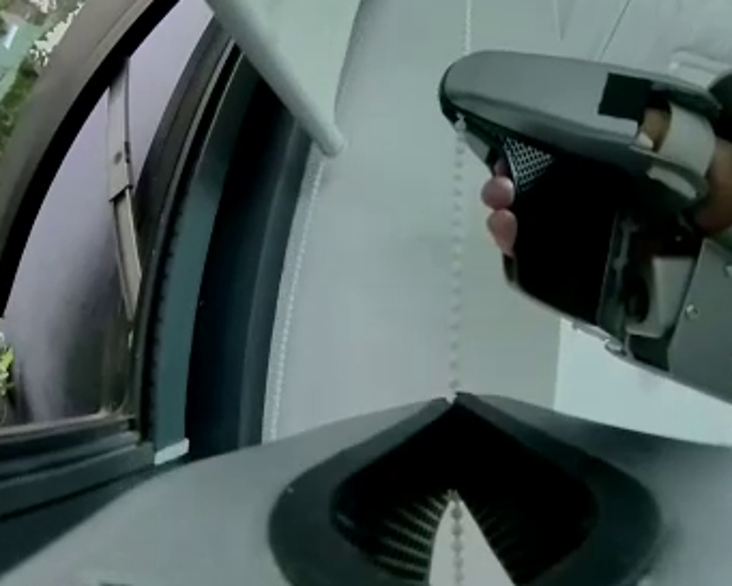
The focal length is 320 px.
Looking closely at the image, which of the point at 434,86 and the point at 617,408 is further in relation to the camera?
the point at 617,408

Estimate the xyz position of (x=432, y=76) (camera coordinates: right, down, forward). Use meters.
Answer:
(0.055, -0.202, 0.255)

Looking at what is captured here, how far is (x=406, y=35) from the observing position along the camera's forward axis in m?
0.27

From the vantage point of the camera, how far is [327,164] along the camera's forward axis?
27.7 centimetres

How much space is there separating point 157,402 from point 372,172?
0.785 feet

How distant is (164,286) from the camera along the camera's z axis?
21.7 centimetres

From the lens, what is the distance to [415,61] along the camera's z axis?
0.26 m

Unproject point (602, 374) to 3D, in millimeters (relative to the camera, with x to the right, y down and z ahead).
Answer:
(1202, 470, 1401)

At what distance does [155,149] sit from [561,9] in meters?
1.89

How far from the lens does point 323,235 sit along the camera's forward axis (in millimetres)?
273

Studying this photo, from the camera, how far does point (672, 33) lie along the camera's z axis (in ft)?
2.85

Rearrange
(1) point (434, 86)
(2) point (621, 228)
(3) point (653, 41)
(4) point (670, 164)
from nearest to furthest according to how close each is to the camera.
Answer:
(4) point (670, 164)
(2) point (621, 228)
(1) point (434, 86)
(3) point (653, 41)

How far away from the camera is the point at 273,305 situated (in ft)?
0.89

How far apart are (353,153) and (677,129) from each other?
0.24m

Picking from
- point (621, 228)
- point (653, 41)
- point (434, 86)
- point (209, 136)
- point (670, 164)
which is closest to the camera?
point (670, 164)

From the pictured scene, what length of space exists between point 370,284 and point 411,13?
11.43 inches

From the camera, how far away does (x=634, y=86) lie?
0.07 meters

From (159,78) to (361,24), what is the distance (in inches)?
9.27

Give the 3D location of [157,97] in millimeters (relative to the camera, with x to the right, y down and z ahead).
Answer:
(-237, -200, 297)

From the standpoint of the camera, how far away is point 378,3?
278 millimetres

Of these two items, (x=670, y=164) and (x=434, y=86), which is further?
(x=434, y=86)

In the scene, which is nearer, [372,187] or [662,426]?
[372,187]

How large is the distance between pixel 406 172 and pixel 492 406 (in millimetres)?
211
